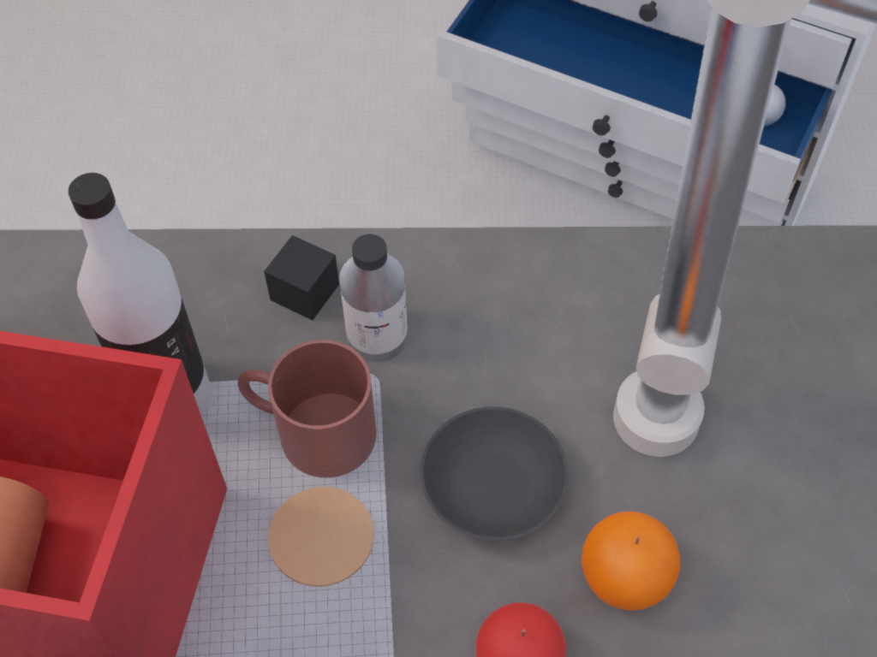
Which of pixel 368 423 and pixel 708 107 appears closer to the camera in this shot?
pixel 708 107

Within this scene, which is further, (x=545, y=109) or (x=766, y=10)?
(x=545, y=109)

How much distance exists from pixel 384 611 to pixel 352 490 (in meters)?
0.115

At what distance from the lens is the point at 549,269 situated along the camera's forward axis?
119.7 centimetres

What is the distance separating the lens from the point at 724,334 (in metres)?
1.154

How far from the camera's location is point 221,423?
1103 millimetres

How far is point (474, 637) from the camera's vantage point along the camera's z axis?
99.5cm

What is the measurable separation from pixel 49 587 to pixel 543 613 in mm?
416

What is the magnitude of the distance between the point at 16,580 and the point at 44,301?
0.320 meters

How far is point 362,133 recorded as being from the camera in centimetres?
229.1

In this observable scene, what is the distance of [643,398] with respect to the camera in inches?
41.27

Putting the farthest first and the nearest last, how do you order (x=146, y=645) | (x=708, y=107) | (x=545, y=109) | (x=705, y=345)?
(x=545, y=109)
(x=705, y=345)
(x=146, y=645)
(x=708, y=107)

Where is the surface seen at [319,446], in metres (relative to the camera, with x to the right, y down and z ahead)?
(-0.101, 0.100, 1.021)

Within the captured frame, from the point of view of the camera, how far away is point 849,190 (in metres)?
2.210

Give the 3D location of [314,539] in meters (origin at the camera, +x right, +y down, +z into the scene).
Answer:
(-0.106, 0.181, 1.037)

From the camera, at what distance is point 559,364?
3.729ft

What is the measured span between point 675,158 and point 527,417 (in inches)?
33.94
